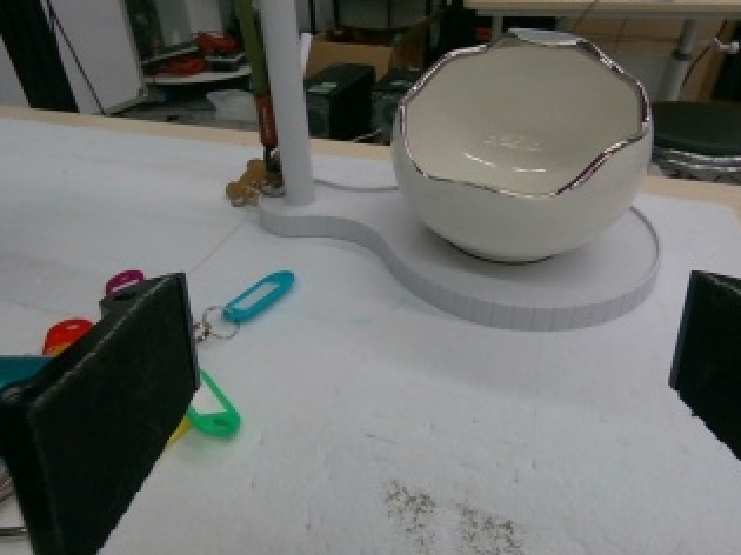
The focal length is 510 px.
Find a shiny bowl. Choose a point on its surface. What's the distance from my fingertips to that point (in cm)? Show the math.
Where the fingertips would meet: pixel (418, 302), depth ≈ 11.2 cm
Shiny bowl: pixel (523, 130), depth ≈ 31.0 cm
Ahead = object depth - fingertip depth = 31.0 - 11.2 = 19.8 cm
Right of the fingertips ≈ 7.9 cm
Down from the fingertips ≈ -9.3 cm
Distance = √(ahead² + right² + down²) = √(19.8² + 7.9² + (-9.3)²) = 23.3 cm
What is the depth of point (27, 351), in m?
0.250
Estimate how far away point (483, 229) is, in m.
0.248
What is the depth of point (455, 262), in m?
0.284
